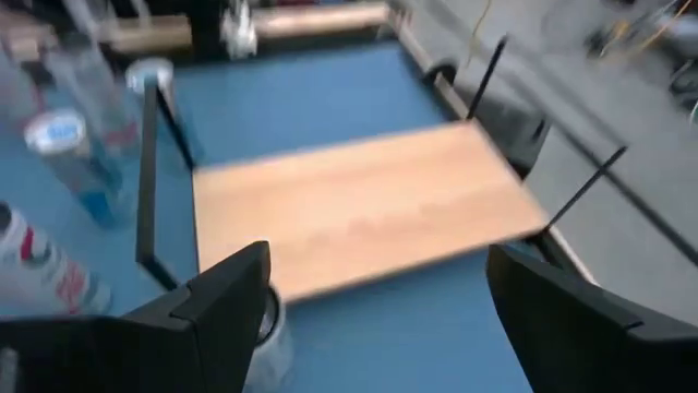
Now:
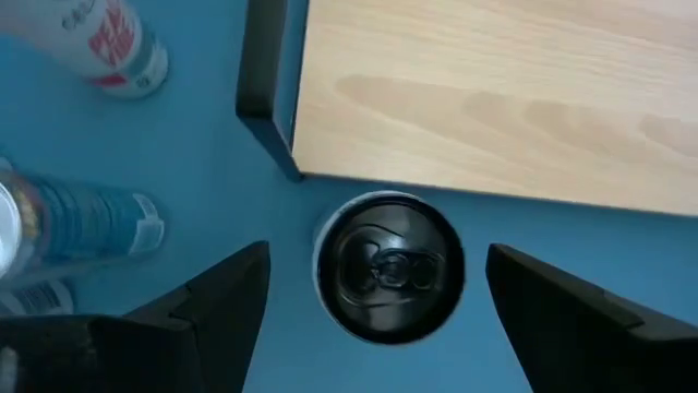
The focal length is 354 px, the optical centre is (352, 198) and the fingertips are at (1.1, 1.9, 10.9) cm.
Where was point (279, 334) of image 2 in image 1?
out of view
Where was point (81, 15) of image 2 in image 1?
[51, 275]
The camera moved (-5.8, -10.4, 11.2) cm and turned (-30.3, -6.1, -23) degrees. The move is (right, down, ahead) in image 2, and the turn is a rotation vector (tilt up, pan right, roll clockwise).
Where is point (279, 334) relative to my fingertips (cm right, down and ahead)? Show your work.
In image 1: out of view, so can't triangulate
Depth ≈ 25.5 cm
Right of the camera = (x - centre x) × depth / focal length = (279 - 352) × 25.5 / 354 = -5.3 cm
Down from the camera = (y - centre y) × depth / focal length = (334 - 198) × 25.5 / 354 = 9.8 cm
Offset = (right, down, depth) - fingertips = (-5.3, 9.8, 25.5) - (1.1, 1.9, 10.9) = (-6.4, 7.9, 14.6) cm
Between the fingers? no
